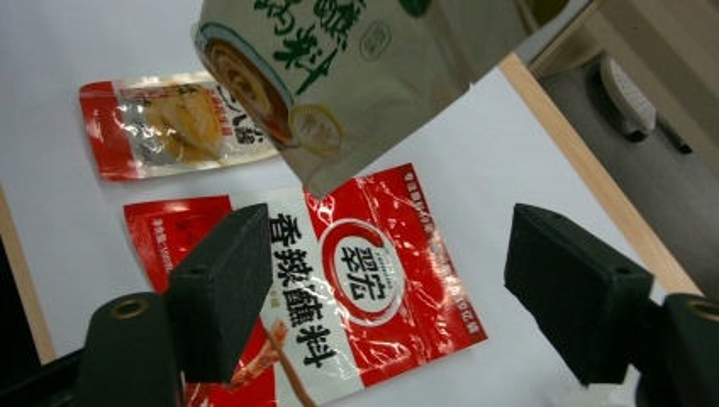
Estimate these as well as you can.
Give me the range from the camera to the beige pouch at x=339, y=77. (in millimetres) Tell me briefly.
Looks like 153 mm.

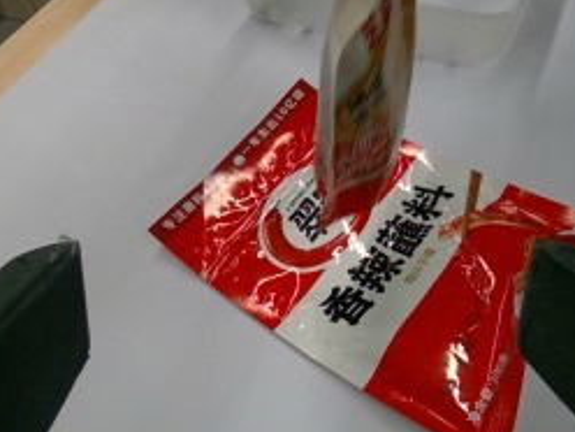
Give me the range from the camera to the surface at x=404, y=240. (in millimetres) Tell me briefly.
Looks like 300 mm.

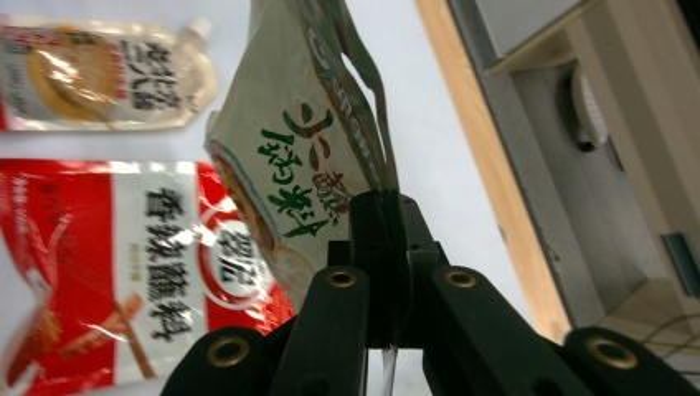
Give me the range from the camera to the beige packet at x=306, y=149. (in millimetres) Tell me briefly.
Looks like 137 mm.

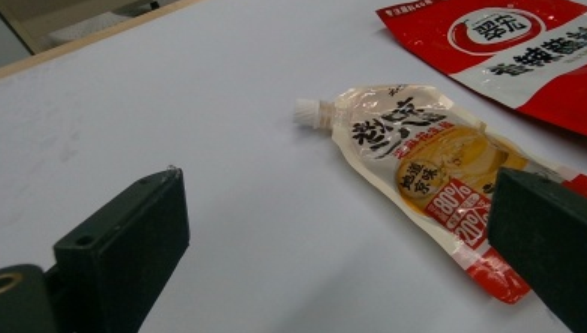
Give me the range from the camera to the pouch at x=425, y=168. (in millimetres) Tell me briefly.
Looks like 173 mm.

